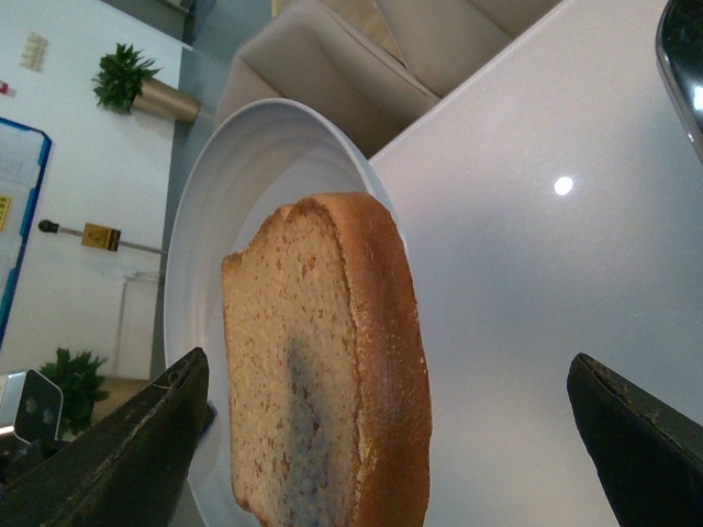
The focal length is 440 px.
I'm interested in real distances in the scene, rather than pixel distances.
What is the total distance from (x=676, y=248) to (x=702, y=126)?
0.692ft

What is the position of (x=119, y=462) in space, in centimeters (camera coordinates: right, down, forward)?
(-3.6, 3.0, 6.8)

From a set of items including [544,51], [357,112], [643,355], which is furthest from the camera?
[357,112]

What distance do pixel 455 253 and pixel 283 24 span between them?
44.2 cm

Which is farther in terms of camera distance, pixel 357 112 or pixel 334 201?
pixel 357 112

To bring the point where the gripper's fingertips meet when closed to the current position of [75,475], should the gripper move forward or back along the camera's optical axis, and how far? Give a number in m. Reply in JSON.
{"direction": "back", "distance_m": 0.037}

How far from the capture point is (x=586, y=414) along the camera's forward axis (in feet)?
0.312

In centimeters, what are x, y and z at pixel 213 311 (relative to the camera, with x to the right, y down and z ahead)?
(-8.4, 2.6, 26.7)

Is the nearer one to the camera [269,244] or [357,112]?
[269,244]

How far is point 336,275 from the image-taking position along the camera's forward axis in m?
0.109

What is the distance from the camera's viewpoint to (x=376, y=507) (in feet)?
0.305

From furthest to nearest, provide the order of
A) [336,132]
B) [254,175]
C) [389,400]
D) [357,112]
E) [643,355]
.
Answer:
[357,112] → [643,355] → [254,175] → [336,132] → [389,400]

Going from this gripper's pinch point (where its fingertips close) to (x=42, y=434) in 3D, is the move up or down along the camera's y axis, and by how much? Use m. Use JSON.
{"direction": "down", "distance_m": 0.072}

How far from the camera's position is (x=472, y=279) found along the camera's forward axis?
49.1cm

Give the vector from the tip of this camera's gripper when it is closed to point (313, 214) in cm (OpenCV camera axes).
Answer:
(-1.8, -3.7, 2.2)

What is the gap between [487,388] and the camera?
0.445m

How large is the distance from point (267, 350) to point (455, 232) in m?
0.403

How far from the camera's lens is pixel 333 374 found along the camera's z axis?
0.109 metres

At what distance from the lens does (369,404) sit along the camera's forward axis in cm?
9.5

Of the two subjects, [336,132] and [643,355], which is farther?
[643,355]

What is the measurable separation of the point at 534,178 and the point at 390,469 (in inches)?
17.07

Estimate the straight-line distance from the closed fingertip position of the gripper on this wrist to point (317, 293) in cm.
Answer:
3.0

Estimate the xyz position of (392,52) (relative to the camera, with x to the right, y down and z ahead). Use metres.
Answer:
(0.064, -0.337, 0.678)

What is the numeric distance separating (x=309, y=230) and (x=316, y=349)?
34 mm

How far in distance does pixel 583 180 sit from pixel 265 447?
0.392 metres

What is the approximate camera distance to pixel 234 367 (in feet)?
0.661

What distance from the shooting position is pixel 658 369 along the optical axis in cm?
33.7
